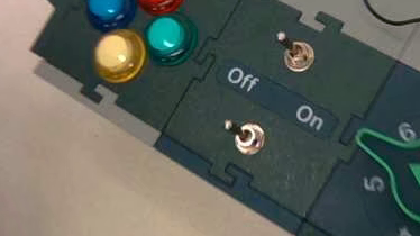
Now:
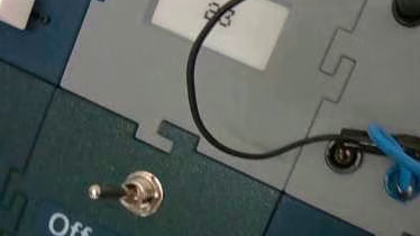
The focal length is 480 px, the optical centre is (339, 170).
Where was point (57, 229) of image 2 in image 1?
[234, 78]
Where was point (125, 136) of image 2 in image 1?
[292, 20]
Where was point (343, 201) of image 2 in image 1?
out of view
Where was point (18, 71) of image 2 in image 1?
out of view
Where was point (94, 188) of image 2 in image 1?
[281, 34]
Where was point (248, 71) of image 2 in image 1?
out of view
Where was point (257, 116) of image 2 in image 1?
[385, 12]
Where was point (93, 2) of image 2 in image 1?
out of view
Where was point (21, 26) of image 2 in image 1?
out of view
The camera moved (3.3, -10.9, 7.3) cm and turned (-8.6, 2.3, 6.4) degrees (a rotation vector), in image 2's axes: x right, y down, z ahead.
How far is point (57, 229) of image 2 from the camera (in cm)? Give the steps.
In image 1: (234, 78)
Lens distortion: small
Without the rotation = (234, 78) rotated by (8.6, -2.3, -6.4) degrees = (195, 14)
Disparity in y = 14 - 229 = -215 px
Pixels from centre = 14 - 170 = -156 px
Depth = (focal length · move down - pixels from centre · move ahead) / disparity = (480 · (-10.9) - (-156) · 7.3) / (-215) = (-5232 - (-1138.8)) / (-215) = -4093.2 / (-215) = 19.0 cm
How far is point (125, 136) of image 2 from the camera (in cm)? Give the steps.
In image 1: (292, 20)
Lens distortion: small
Without the rotation = (292, 20) rotated by (8.6, -2.3, -6.4) degrees = (247, -57)
Disparity in y = -57 - 136 = -193 px
Pixels from centre = -57 - 170 = -227 px
Depth = (focal length · move down - pixels from centre · move ahead) / disparity = (480 · (-10.9) - (-227) · 7.3) / (-193) = (-5232 - (-1657.1)) / (-193) = -3574.9 / (-193) = 18.5 cm
